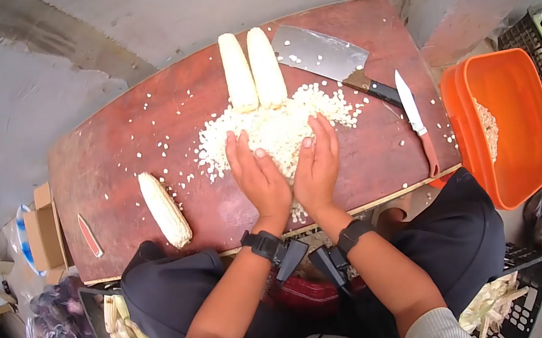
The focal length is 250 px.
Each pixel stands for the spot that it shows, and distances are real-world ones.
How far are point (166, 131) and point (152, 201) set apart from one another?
0.460ft

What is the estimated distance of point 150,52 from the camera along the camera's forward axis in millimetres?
424

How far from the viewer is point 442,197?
35.2 centimetres

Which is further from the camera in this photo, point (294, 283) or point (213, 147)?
point (294, 283)

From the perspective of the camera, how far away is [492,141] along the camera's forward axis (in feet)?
1.702

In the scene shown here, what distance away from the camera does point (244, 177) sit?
370 mm

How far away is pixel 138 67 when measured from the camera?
1.469 ft

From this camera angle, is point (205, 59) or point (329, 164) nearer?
point (329, 164)

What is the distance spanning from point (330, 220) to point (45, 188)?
3.184 feet

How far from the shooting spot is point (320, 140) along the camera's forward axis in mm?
358

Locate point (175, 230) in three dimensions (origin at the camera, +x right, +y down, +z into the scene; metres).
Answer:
(-0.167, 0.108, 0.400)

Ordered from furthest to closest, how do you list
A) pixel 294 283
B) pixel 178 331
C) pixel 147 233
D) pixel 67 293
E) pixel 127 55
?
pixel 67 293 > pixel 294 283 > pixel 147 233 > pixel 127 55 > pixel 178 331

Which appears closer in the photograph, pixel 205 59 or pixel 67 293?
pixel 205 59

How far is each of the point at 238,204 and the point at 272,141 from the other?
5.19 inches

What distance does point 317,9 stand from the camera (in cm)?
42.7

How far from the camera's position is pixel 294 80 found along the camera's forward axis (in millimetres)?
426

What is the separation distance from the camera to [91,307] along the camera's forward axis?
21.97 inches

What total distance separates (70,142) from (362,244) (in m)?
0.687

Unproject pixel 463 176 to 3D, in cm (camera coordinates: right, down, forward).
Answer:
(32.4, 0.9, 32.1)

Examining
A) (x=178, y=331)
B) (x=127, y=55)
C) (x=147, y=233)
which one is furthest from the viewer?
(x=147, y=233)

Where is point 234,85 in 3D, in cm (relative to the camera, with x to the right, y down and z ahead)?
(-6.2, -14.4, 40.6)

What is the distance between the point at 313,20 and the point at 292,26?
4.7 cm

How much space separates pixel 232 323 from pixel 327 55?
1.534 ft
